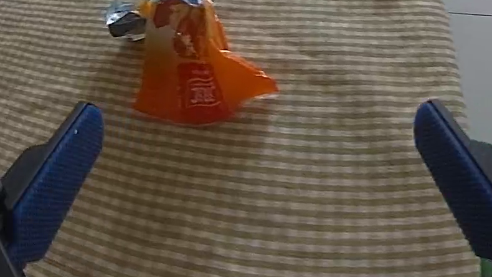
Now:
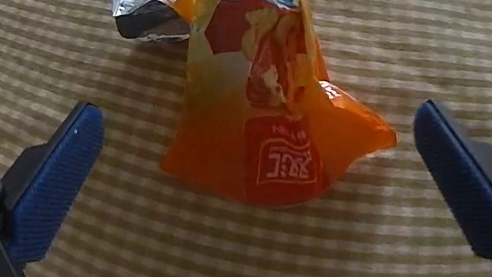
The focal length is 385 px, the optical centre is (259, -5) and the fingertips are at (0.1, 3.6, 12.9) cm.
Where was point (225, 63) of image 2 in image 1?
[162, 32]
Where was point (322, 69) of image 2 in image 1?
[224, 43]
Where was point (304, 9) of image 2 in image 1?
[206, 6]
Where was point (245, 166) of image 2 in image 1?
[179, 95]
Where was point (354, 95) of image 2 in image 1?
[250, 61]
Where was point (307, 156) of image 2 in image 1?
[211, 86]
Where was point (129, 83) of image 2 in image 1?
[117, 67]
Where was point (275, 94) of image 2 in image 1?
[189, 48]
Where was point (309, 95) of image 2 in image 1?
[211, 54]
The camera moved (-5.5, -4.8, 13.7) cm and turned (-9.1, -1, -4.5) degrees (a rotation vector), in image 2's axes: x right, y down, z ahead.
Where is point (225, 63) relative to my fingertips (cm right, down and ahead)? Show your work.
Same point in image 1: (162, 32)
Lens distortion: small
With the camera's turn undone = (162, 32) rotated by (9.1, 1, 4.5) degrees = (169, -37)
Parallax in y = -37 - 63 = -100 px
Pixels from centre = -37 - (-5) = -32 px
Depth = (focal length * move down - pixels from centre * move ahead) / parallax = (385 * (-4.8) - (-32) * 13.7) / (-100) = (-1848 - (-438.4)) / (-100) = -1409.6 / (-100) = 14.1 cm
Right of the camera = (x - centre x) * depth / focal length = (225 - 259) * 14.1 / 385 = -1.2 cm
Down from the camera = (y - centre y) * depth / focal length = (63 - (-5)) * 14.1 / 385 = 2.5 cm
From the fingertips = (right, down, depth) - fingertips = (-1.2, 2.5, 14.1) - (0.1, 3.6, 12.9) = (-1.3, -1.1, 1.2) cm
Between the fingers? maybe
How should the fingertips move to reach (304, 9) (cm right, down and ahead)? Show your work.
Same point in image 1: (206, 6)
Lens distortion: small
With the camera's turn undone = (206, 6) rotated by (9.1, 1, 4.5) degrees = (214, -59)
Parallax in x = 214 - 304 = -90 px
Pixels from centre = 214 - 259 = -45 px
Depth = (focal length * move right - pixels from centre * move ahead) / parallax = (385 * (-5.5) - (-45) * 13.7) / (-90) = (-2117.5 - (-616.5)) / (-90) = -1501 / (-90) = 16.7 cm
Right of the camera = (x - centre x) * depth / focal length = (304 - 259) * 16.7 / 385 = 2.0 cm
Down from the camera = (y - centre y) * depth / focal length = (9 - (-5)) * 16.7 / 385 = 0.6 cm
From the fingertips = (right, down, depth) - fingertips = (2.0, 0.6, 16.7) - (0.1, 3.6, 12.9) = (1.9, -3.0, 3.8) cm
Between the fingers? no
